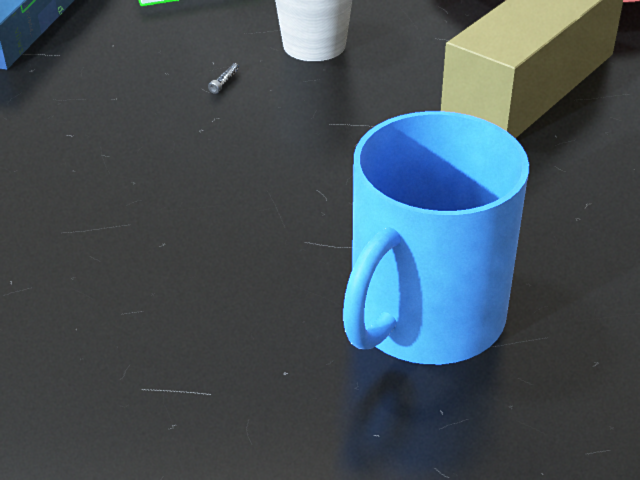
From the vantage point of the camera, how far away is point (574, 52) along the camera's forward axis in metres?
0.719

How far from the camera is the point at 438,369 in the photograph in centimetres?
54.4

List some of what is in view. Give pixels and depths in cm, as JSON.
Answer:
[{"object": "mug", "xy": [433, 253], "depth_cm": 49.7}]

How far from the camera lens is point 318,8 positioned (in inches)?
29.31

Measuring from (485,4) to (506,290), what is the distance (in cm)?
37.4

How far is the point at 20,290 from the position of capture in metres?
0.593

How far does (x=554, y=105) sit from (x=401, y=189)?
0.688ft

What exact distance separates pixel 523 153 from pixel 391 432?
0.153 metres

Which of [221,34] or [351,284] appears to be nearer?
[351,284]

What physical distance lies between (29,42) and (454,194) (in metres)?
0.392

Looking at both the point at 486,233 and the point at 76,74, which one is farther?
the point at 76,74

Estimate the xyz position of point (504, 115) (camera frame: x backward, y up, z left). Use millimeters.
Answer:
(-677, 81, -120)

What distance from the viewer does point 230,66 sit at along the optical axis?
0.761 m

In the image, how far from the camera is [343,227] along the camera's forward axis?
2.074 ft

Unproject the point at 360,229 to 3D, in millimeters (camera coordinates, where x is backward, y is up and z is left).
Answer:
(-521, 5, -20)

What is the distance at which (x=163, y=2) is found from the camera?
2.791 feet

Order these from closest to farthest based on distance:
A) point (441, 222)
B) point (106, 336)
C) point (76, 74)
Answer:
1. point (441, 222)
2. point (106, 336)
3. point (76, 74)

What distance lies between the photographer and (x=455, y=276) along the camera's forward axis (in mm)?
506
